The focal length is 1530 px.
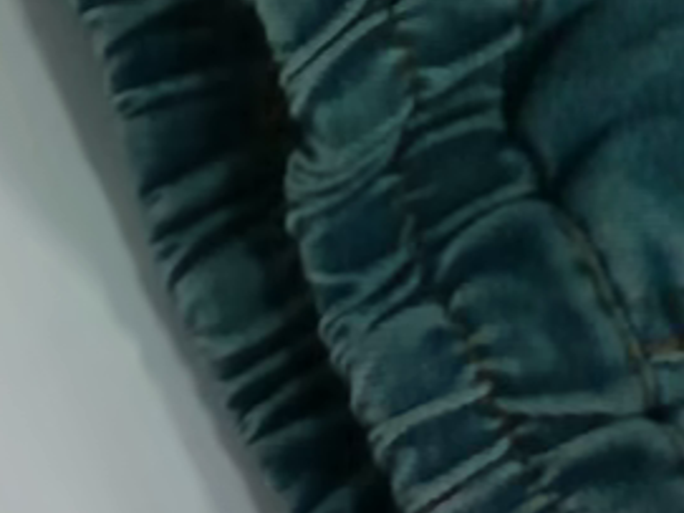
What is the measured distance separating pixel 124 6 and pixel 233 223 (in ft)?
0.107

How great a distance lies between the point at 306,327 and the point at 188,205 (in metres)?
0.022

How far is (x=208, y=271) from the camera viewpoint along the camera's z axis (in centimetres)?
19.9

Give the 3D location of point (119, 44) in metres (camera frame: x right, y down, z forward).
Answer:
(-0.029, -0.028, 0.202)

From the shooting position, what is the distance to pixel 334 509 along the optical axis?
0.197 m

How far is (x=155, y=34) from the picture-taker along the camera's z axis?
204 millimetres

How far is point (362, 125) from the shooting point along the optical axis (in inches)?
7.70

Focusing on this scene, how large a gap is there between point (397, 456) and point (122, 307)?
4.1 centimetres

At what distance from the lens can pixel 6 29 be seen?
0.679ft

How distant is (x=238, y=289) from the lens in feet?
0.655

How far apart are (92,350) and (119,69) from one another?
0.037 meters

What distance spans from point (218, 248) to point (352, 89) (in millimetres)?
27

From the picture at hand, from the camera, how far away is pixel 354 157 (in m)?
0.195

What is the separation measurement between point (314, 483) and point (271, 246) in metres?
0.031

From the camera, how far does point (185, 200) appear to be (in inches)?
7.90

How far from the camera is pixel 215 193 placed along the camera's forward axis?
202mm

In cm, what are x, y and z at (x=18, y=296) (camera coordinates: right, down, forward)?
(-4.1, 0.5, 19.6)

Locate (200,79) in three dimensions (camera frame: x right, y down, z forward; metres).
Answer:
(-0.019, -0.024, 0.205)
